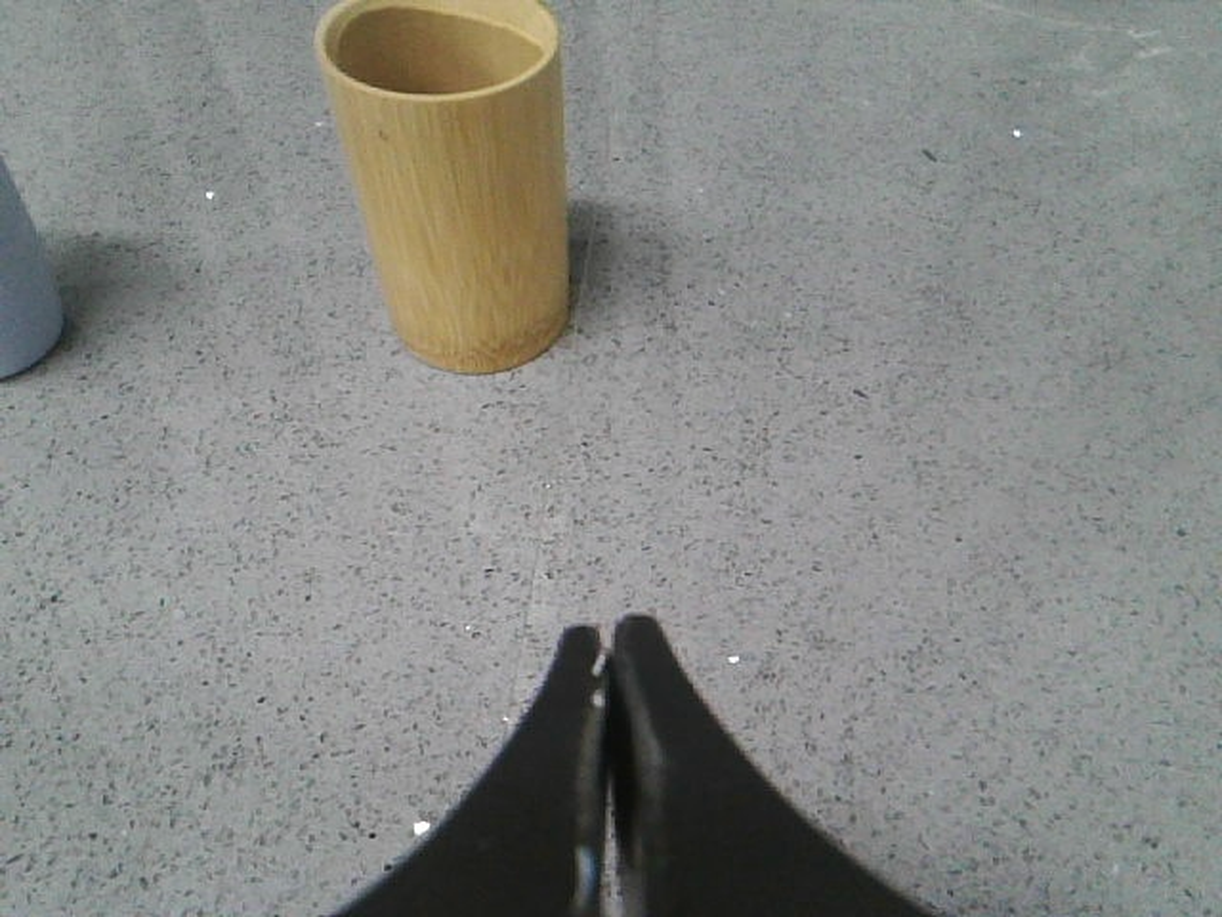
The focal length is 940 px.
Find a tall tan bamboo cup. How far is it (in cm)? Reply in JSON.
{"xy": [443, 128], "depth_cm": 29.9}
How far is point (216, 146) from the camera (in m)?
0.49
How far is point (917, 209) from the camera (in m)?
0.47
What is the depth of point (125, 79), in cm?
52.7
